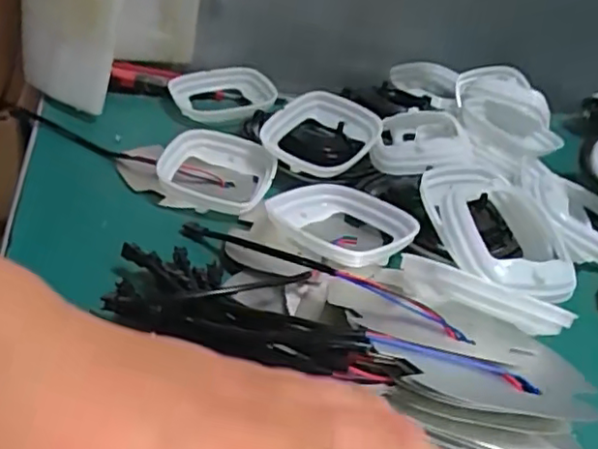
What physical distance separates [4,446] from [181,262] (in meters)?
0.273

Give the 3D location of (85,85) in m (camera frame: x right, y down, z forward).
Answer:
(-0.224, -0.146, 0.663)

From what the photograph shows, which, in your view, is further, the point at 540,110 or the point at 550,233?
the point at 540,110

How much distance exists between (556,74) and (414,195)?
2.004 feet

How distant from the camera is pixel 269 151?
0.549m

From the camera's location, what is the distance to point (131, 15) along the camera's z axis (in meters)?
0.664

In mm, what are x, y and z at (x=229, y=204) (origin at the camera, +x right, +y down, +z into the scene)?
(-53, -15, 481)

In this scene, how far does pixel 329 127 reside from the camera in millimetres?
595

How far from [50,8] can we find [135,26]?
85 mm

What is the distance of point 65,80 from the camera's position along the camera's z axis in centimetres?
67.3

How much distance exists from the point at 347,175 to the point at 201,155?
0.433ft

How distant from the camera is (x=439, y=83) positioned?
2.230 feet

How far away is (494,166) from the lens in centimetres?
54.0

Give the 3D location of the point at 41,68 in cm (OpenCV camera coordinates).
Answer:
(-28.1, -17.0, 68.8)

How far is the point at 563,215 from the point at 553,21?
1.301 ft

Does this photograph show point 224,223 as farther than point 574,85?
No

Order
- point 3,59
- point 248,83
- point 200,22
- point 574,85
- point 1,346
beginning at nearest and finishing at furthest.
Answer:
1. point 1,346
2. point 248,83
3. point 200,22
4. point 574,85
5. point 3,59

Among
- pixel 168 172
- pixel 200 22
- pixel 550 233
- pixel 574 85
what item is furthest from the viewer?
pixel 574 85

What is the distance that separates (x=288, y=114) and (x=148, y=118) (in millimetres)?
191

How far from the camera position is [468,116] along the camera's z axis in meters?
0.581

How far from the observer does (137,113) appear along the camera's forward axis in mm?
673

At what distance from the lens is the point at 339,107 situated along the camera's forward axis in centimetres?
58.3

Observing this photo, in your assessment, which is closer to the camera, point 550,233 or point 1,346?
point 1,346
